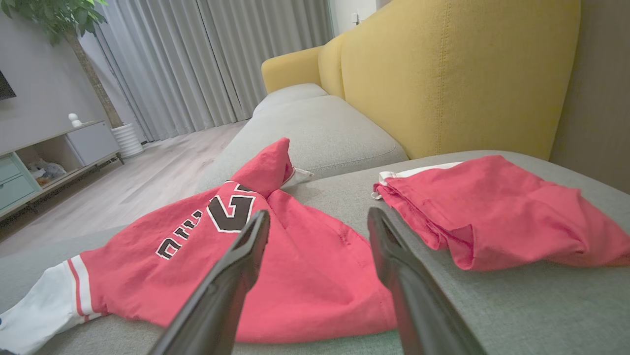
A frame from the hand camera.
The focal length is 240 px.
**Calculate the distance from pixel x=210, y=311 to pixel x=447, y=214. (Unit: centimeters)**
18.4 cm

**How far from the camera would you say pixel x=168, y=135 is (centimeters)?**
350.8 cm

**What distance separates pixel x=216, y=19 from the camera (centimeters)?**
293.5 cm

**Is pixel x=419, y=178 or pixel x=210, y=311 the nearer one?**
Pixel x=210, y=311

